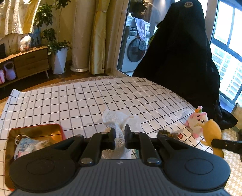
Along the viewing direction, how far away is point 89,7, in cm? 112.8 cm
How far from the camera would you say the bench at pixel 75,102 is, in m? 0.448 m
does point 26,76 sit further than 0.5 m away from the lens yes
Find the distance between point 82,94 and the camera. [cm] 49.6 cm
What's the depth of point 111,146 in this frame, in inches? 3.7 in
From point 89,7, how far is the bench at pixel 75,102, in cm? 149.3 cm
